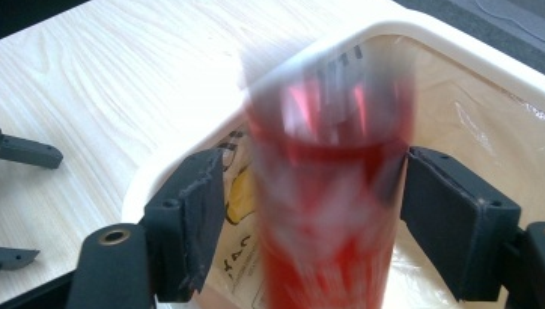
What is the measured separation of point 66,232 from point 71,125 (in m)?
0.102

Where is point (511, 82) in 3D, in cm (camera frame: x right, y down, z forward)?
(10.0, -3.0, 13.1)

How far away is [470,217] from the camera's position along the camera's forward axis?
7.0cm

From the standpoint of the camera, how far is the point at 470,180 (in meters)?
0.078

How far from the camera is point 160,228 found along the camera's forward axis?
0.227 ft

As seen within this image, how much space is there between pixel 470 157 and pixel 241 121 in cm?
12.9

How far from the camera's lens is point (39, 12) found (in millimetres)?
646

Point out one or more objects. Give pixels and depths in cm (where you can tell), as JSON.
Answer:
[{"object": "red drink can", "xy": [327, 207]}, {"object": "cream plastic bin", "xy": [493, 56], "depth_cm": 13.4}, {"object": "yellow-printed wrapper", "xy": [240, 192], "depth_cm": 17.3}]

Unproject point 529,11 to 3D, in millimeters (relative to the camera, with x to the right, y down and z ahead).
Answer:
(1067, -595, 1297)

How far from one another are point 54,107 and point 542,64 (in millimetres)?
1503

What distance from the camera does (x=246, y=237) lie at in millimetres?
217

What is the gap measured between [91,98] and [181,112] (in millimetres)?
91

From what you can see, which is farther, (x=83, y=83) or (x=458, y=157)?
(x=83, y=83)

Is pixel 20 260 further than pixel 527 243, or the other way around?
pixel 20 260

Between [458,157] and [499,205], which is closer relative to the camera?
[499,205]

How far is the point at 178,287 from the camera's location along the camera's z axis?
0.241 feet

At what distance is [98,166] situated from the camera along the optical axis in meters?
0.281

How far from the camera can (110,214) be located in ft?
0.852
